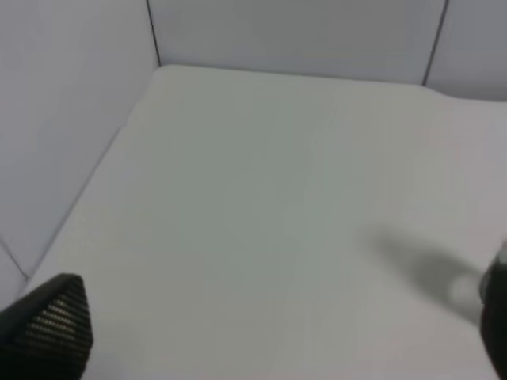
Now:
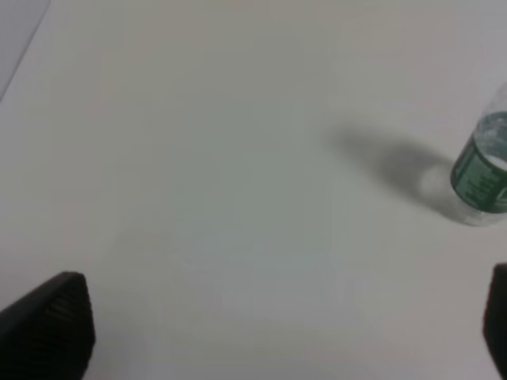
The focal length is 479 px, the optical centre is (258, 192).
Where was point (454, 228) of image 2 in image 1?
hidden
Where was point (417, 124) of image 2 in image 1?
[449, 234]
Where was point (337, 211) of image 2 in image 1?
[372, 312]
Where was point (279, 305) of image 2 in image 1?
out of view
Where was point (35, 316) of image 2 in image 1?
on the gripper
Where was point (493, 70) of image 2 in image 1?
out of view
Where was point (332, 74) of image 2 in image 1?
[371, 183]
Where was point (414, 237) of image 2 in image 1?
[444, 343]
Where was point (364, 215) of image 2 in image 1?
[397, 318]
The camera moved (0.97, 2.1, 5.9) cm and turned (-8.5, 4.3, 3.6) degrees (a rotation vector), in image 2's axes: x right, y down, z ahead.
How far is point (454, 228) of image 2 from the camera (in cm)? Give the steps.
Same point in image 1: hidden, so can't triangulate
Depth ≈ 40.0 cm
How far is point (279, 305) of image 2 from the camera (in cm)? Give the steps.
Same point in image 1: out of view, so can't triangulate
Depth ≈ 35.7 cm
